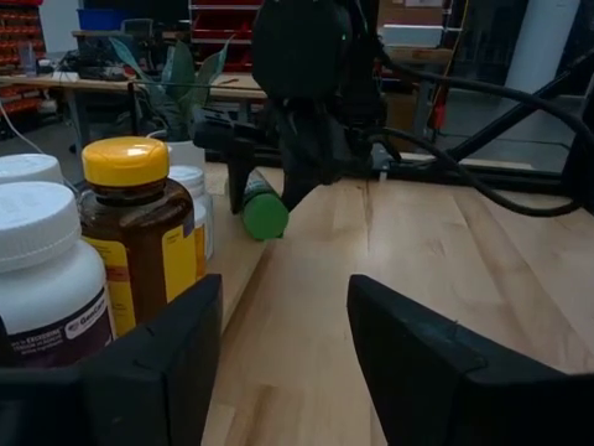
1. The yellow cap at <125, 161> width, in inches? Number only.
2
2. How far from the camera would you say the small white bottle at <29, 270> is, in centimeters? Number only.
16
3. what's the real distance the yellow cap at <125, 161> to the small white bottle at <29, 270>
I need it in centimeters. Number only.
7
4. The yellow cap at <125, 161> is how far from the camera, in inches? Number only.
8
